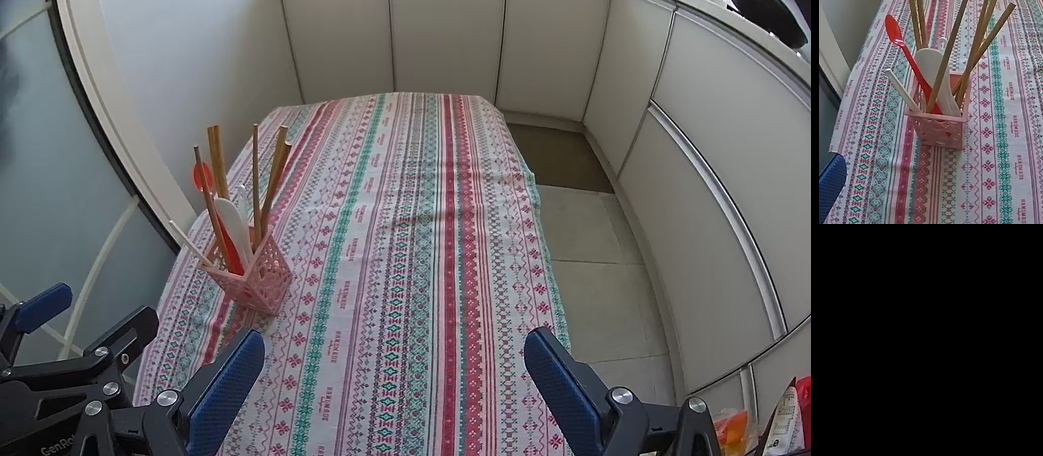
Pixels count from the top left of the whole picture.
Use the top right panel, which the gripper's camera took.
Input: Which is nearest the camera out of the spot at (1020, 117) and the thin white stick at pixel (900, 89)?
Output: the thin white stick at pixel (900, 89)
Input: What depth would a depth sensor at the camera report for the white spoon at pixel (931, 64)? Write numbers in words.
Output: three hundred four millimetres
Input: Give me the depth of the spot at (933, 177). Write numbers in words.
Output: three hundred fifty-one millimetres
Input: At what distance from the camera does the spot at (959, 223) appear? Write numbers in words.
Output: three hundred nine millimetres
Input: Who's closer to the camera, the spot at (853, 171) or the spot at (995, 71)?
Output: the spot at (853, 171)
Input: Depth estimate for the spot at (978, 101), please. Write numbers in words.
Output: four hundred thirteen millimetres
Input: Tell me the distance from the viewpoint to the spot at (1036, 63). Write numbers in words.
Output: four hundred thirty-nine millimetres
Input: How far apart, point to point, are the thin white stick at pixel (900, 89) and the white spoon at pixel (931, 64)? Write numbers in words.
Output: sixty millimetres
